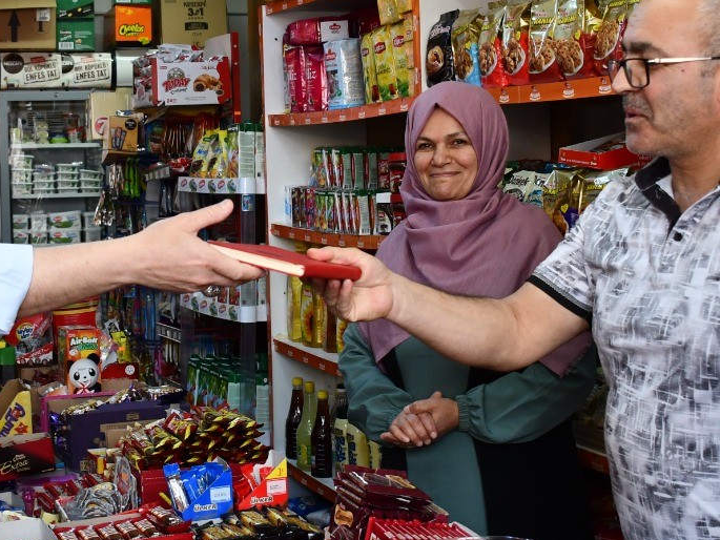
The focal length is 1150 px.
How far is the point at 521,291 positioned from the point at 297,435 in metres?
3.04

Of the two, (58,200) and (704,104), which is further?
(58,200)

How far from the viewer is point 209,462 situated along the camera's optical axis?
3.22 meters

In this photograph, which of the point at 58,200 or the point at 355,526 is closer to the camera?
the point at 355,526

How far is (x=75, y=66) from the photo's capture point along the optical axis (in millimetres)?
8845

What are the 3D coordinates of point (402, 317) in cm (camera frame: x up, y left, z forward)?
(-10, -9, 246)

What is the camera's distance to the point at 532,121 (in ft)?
14.3

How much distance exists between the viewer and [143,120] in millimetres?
6972

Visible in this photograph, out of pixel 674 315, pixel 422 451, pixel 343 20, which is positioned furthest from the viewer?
pixel 343 20

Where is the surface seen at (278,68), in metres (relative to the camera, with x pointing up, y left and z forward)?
(0.99, 0.40, 5.55)

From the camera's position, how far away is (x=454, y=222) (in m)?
3.41

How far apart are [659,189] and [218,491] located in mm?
1347

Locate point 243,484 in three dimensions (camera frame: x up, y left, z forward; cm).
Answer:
(-57, 31, 310)

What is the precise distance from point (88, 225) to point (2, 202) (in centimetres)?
72

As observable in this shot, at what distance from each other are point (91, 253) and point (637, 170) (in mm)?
1366

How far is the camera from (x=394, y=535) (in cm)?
233

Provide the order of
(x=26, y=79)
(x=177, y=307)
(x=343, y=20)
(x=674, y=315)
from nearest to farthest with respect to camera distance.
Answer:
1. (x=674, y=315)
2. (x=343, y=20)
3. (x=177, y=307)
4. (x=26, y=79)

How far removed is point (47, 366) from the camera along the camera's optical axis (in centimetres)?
626

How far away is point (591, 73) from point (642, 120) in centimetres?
102

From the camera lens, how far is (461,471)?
3246mm

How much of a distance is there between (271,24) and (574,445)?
295cm

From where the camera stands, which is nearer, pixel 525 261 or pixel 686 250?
pixel 686 250

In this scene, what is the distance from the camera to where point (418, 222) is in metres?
3.53
